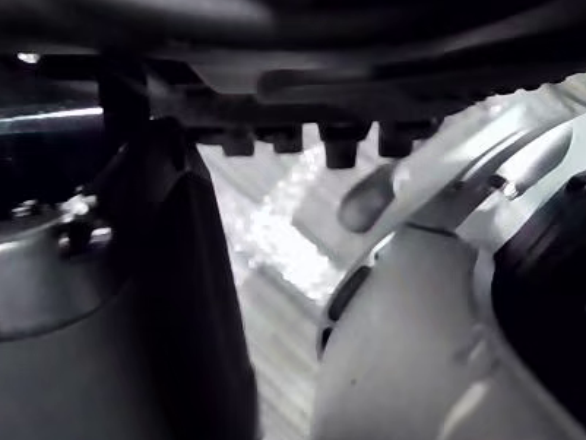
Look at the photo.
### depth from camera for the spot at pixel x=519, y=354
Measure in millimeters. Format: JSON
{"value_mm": 98}

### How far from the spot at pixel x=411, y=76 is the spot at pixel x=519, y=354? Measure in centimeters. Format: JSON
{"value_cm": 6.5}

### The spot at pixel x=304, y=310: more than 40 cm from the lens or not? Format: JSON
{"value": true}

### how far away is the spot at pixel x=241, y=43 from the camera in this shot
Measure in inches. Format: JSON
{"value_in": 2.2}

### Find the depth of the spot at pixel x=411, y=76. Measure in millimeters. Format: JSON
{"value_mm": 67}

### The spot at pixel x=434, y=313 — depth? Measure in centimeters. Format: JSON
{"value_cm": 11.3}

